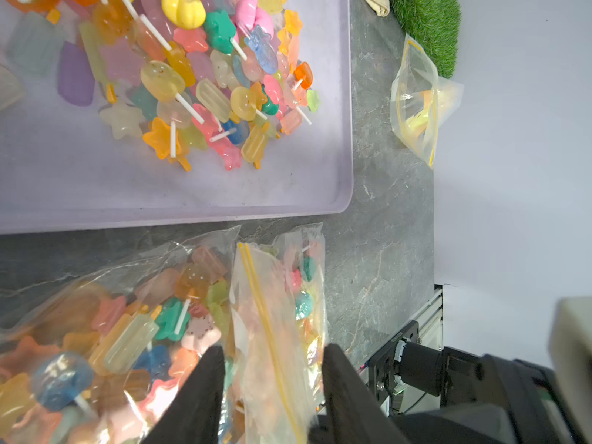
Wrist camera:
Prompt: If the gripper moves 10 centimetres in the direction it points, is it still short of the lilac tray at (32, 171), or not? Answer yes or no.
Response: no

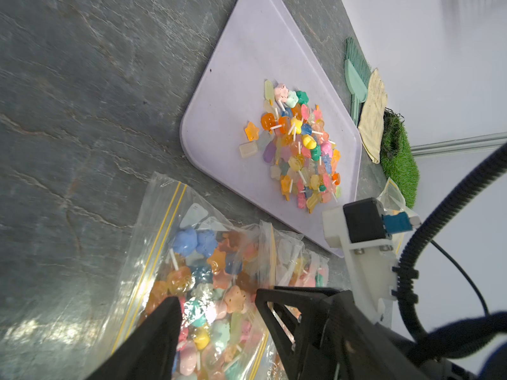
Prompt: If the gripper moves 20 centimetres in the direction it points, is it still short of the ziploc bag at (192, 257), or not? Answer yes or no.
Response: no

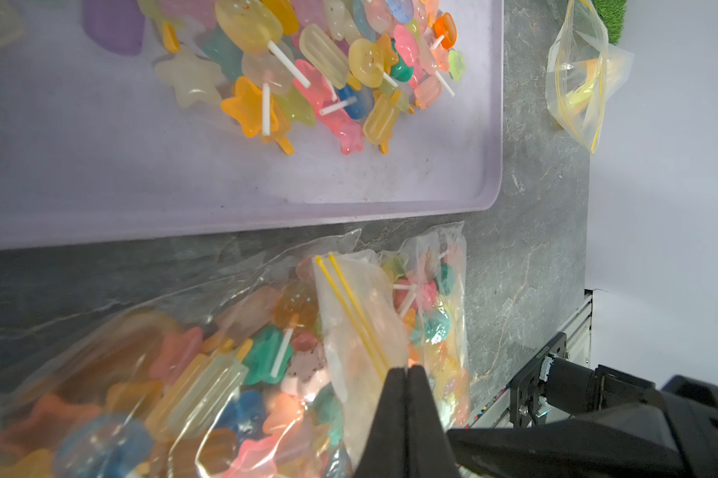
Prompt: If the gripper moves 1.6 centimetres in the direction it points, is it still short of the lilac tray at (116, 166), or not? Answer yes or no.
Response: yes

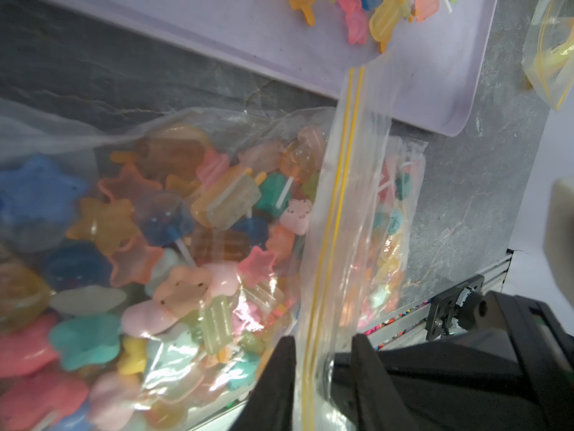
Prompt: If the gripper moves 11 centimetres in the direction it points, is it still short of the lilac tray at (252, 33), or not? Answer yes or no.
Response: no

